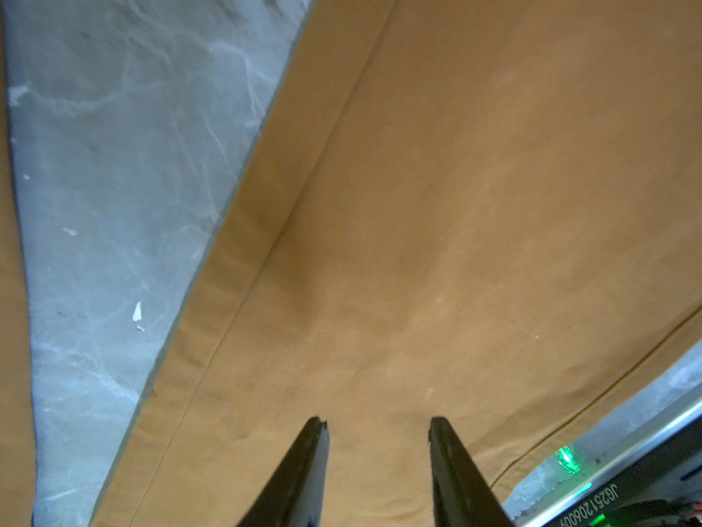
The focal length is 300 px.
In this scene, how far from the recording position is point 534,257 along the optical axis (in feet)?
0.348

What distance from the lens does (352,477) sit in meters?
0.167

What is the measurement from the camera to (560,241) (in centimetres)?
10.3

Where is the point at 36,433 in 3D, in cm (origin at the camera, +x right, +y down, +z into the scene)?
(-14.2, 7.2, 14.4)

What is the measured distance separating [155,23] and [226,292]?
0.075 metres

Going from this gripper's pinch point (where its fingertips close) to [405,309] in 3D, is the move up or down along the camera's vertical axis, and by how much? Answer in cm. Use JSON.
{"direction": "up", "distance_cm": 3.4}

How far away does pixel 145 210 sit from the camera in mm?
100

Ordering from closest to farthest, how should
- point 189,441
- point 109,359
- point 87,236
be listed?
point 87,236 → point 109,359 → point 189,441

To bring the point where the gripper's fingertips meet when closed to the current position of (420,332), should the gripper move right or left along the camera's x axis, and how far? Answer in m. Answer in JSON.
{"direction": "right", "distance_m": 0.022}

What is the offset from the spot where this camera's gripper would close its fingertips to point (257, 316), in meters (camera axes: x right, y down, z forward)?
(-0.043, -0.032, 0.025)

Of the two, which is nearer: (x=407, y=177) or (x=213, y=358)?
(x=407, y=177)

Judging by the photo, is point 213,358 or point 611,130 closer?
point 611,130

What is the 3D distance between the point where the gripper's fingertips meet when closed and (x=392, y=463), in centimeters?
8.8

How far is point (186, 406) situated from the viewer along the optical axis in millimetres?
139

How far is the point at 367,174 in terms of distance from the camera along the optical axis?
94 mm

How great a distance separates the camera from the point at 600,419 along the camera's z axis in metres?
0.138

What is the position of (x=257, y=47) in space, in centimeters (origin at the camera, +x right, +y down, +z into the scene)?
(-2.5, -5.4, 8.1)

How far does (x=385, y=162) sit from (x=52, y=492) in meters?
0.229

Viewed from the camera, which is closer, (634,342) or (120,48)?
(120,48)

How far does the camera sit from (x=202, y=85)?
0.279 ft

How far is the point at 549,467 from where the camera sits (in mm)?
163

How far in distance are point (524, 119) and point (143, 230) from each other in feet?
0.414

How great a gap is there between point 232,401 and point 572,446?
0.596 ft

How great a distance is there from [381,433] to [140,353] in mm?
114

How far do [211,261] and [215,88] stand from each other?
2.00 inches

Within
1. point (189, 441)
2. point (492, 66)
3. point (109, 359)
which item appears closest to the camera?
point (492, 66)

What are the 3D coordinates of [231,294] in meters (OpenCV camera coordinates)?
(-0.044, 0.011, 0.113)
